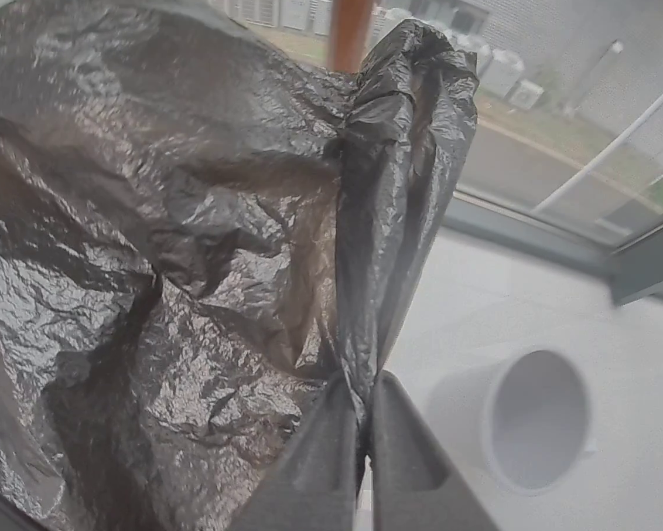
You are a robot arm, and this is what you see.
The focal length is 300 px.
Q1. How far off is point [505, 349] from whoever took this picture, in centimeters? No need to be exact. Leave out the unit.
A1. 66

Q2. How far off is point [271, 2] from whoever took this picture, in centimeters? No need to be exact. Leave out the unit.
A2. 41

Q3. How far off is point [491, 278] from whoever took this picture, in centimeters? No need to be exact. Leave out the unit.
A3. 72

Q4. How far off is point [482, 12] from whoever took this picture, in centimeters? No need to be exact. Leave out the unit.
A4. 34

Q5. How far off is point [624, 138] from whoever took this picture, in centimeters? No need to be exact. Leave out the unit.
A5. 44

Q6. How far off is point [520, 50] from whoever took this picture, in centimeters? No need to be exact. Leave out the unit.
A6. 37

